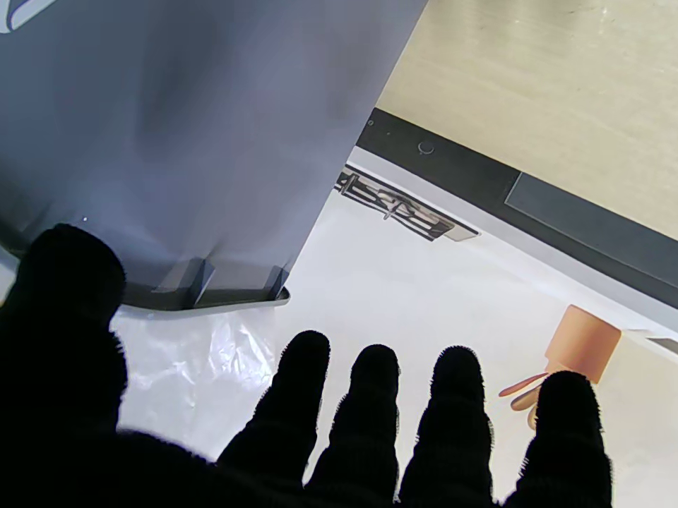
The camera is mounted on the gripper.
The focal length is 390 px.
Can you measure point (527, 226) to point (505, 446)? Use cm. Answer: 30.4 centimeters.
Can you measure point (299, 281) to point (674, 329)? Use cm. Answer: 50.3 centimeters.
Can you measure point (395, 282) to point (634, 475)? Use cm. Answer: 39.1 centimeters.
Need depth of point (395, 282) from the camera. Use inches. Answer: 22.7 inches.
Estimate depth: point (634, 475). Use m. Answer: 0.521 meters.
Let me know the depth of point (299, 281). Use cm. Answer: 58.8 centimeters.
